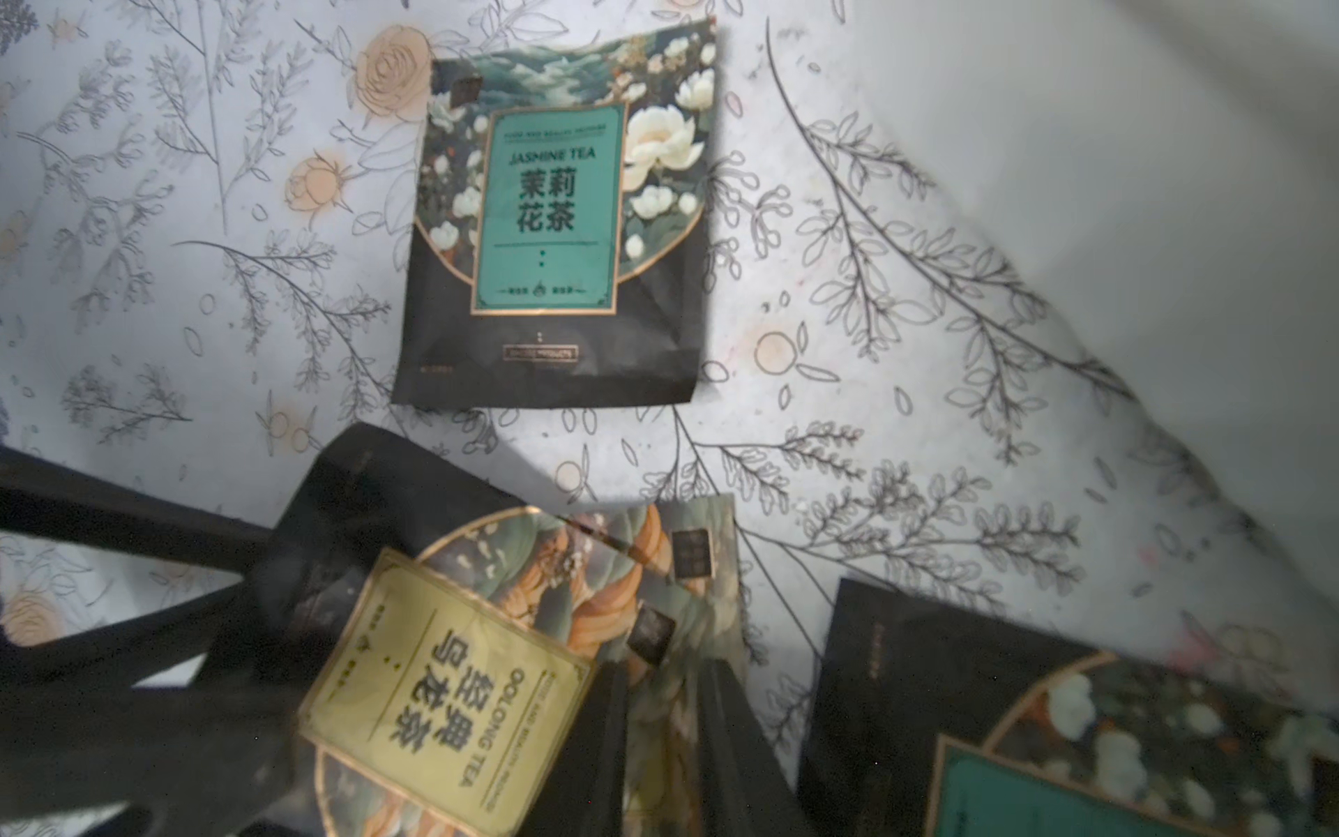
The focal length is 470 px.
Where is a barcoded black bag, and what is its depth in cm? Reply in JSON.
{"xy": [560, 236], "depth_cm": 11.3}
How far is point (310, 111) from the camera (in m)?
0.14
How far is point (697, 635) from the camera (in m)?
0.10
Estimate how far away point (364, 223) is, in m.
0.13
